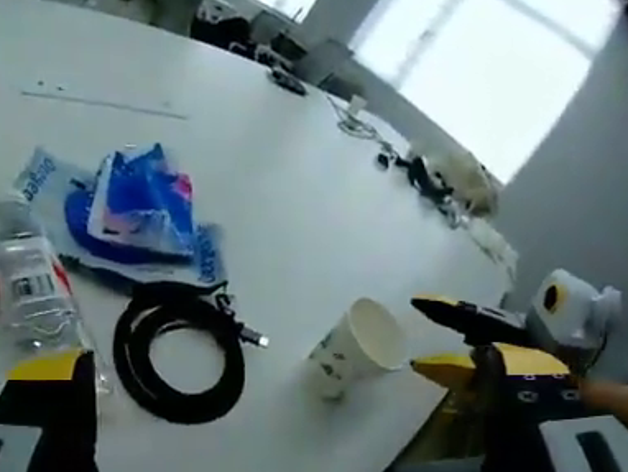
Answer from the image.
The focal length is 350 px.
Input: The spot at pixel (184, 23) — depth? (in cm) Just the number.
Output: 279.9
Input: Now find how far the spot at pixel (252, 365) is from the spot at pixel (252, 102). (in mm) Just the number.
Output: 679
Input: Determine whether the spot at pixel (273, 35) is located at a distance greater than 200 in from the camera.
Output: no
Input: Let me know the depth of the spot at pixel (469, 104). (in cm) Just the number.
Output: 219.5
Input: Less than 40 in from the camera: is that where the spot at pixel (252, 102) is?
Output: yes
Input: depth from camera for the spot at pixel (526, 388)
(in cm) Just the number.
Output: 8.1
